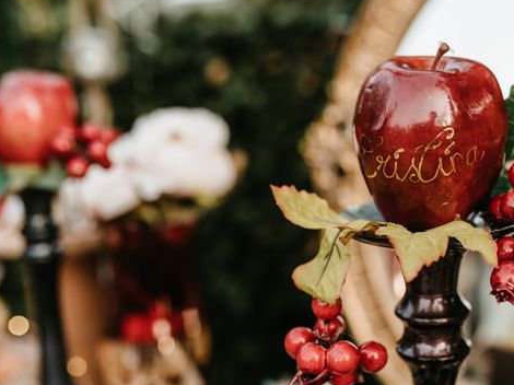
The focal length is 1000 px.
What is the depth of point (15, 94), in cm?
76.7
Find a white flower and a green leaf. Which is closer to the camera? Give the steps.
White flower: pixel (182, 128), depth ≈ 88.1 cm
Green leaf: pixel (435, 244), depth ≈ 46.5 cm
Compare the depths: 46.5 < 88.1
Closer: green leaf
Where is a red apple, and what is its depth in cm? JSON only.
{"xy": [429, 137], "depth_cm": 48.8}
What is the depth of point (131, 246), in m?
0.906
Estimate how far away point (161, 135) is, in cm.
87.2
